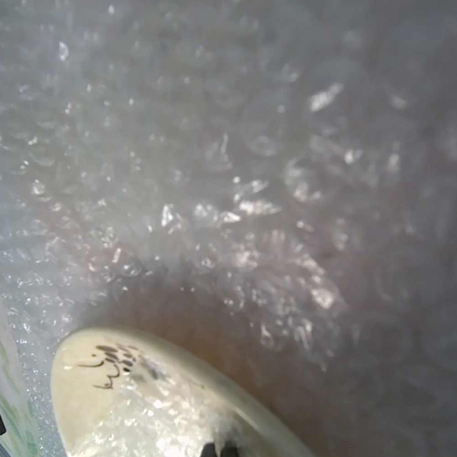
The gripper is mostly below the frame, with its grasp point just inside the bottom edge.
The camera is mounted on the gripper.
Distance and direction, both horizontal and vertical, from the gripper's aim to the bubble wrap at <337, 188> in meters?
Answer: 0.023 m right, 0.076 m up
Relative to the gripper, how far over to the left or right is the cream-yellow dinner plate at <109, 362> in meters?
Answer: 0.036 m left
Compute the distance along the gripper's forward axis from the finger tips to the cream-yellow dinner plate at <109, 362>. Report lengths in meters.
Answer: roughly 0.022 m
